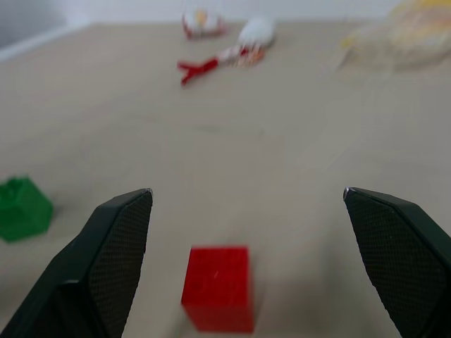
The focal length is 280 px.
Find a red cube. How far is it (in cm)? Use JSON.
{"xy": [216, 297], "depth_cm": 11.9}
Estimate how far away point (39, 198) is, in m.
0.223
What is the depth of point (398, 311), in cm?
7.3
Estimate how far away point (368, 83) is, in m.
0.314
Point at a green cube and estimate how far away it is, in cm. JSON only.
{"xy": [25, 209], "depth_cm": 20.5}
